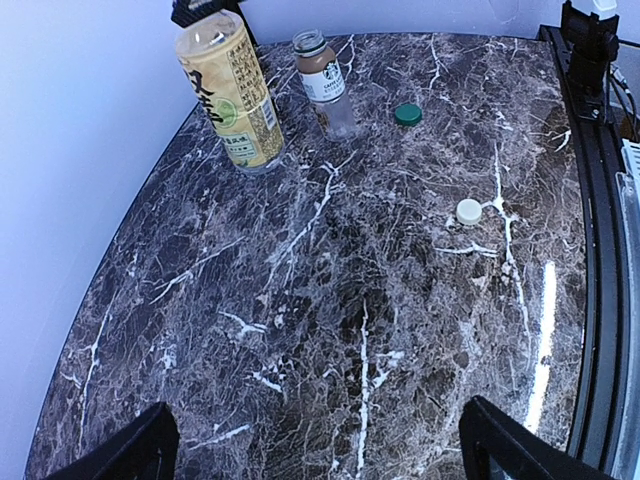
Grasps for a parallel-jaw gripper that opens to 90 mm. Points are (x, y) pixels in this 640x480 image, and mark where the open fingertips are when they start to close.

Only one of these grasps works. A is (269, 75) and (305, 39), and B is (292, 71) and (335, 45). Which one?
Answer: B

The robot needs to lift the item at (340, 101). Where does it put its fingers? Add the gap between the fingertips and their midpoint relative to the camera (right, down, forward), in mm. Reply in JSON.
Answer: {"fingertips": [[285, 68], [343, 48]], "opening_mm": 78, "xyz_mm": [3, -229, 389]}

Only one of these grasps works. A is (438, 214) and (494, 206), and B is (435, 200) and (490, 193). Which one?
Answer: A

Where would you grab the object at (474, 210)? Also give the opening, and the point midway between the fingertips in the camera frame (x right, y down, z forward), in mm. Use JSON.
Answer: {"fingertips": [[447, 210], [490, 217]], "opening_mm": 52, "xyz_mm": [181, -31, 367]}

